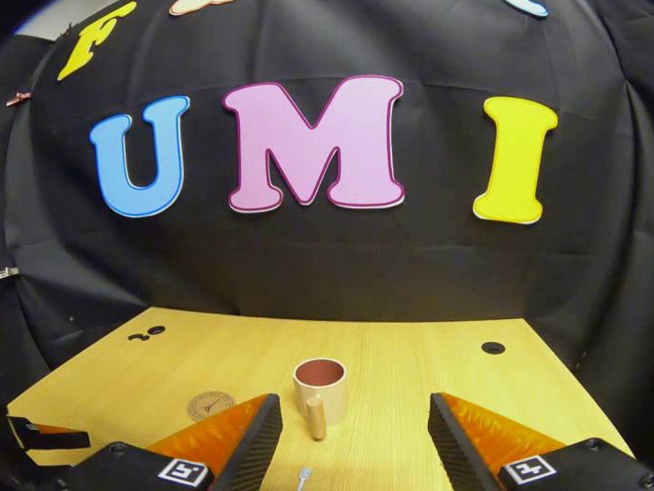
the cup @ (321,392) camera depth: 34.2 centimeters
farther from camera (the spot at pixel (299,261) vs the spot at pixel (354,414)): the spot at pixel (299,261)
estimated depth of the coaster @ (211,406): 41.7 centimeters
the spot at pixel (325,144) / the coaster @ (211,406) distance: 58.0 centimeters
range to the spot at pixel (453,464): 8.0 centimeters
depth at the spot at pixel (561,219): 52.6 centimeters
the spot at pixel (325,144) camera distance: 55.9 centimeters
